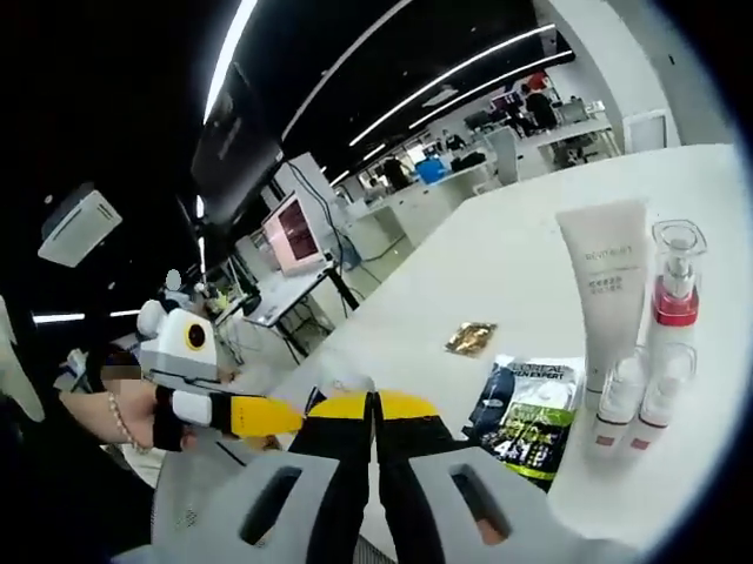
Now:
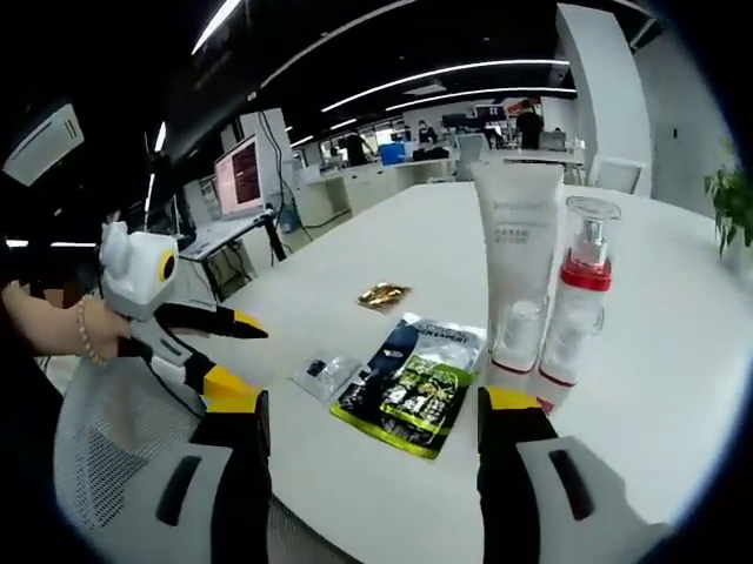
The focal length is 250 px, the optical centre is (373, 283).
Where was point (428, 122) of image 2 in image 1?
[452, 130]
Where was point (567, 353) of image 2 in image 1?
[666, 402]
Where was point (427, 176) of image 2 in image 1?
[471, 184]
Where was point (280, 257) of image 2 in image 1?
[353, 306]
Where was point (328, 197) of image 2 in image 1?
[381, 228]
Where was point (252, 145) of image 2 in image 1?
[295, 202]
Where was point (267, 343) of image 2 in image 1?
hidden
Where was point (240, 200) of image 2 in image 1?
[298, 256]
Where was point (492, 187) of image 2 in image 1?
[580, 236]
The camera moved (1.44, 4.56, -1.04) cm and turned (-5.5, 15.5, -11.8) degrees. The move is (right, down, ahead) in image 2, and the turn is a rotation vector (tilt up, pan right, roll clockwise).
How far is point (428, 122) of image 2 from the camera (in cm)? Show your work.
Same point in image 1: (452, 130)
Lens distortion: too large to triangulate
Depth by eye ≈ 471.1 cm
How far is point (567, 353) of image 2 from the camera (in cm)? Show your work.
Same point in image 1: (666, 402)
Lens distortion: too large to triangulate
Depth by eye ≈ 9.9 cm
